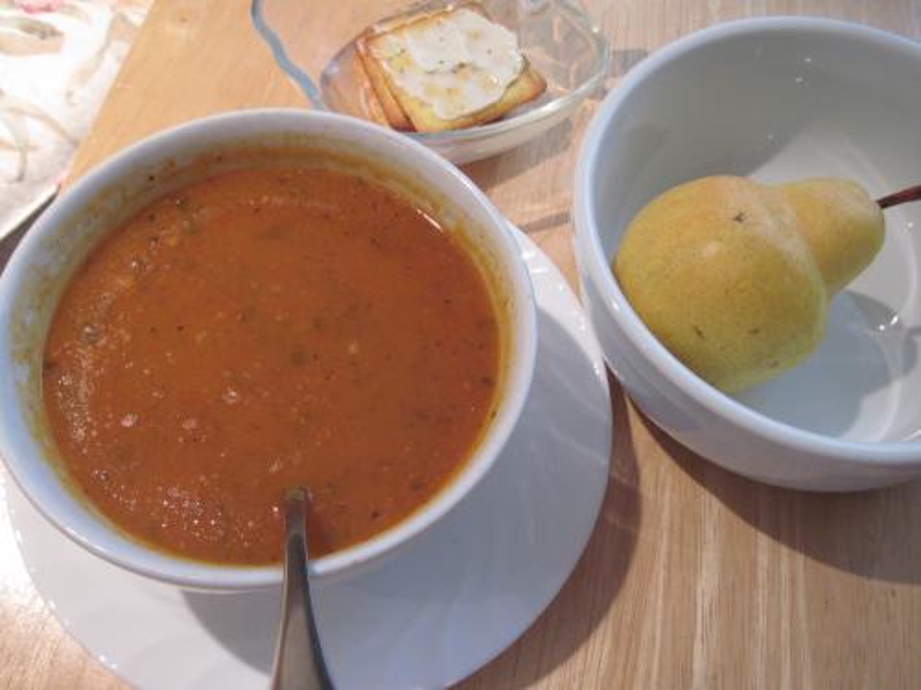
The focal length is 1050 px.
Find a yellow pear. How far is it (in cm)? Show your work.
Pixel: (745, 269)
Opposite edges: (634, 308), (883, 221)
Span in the image = sqrt((883 - 634)^2 + (308 - 221)^2) = 264 px
Actual span ≈ 8.3 cm
Depth = focal length * actual span / span in the image = 1050 * 8.3 / 264 = 33.0 cm
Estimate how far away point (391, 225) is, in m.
0.337
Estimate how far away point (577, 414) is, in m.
0.331
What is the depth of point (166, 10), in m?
0.444
